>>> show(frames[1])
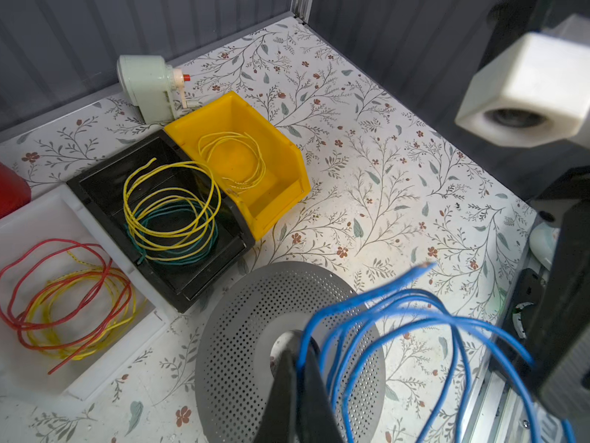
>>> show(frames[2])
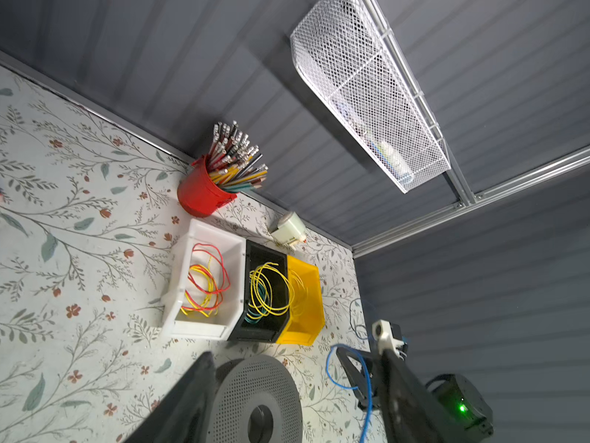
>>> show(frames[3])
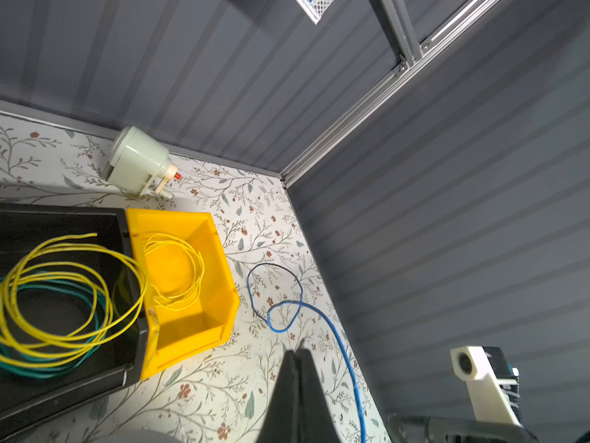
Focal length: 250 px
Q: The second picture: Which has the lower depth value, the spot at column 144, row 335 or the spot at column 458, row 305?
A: Should be the spot at column 144, row 335.
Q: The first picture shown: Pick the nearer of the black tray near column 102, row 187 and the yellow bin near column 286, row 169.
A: The black tray sits closer.
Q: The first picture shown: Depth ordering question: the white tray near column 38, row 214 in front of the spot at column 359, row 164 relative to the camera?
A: yes
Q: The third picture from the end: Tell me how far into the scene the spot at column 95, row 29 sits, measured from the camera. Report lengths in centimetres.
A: About 39.2 cm.
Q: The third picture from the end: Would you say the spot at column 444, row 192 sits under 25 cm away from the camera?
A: no
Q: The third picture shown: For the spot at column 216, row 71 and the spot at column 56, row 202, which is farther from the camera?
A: The spot at column 216, row 71 is the more distant one.
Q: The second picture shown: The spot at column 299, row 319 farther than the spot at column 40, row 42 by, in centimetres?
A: Estimated 23.5 cm.
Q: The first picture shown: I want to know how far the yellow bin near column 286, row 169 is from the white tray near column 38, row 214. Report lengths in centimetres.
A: Approximately 29.7 cm.
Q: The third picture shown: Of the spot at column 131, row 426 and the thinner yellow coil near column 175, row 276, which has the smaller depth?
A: I'd say the spot at column 131, row 426.
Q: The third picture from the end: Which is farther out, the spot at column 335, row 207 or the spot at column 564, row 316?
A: I'd go with the spot at column 335, row 207.
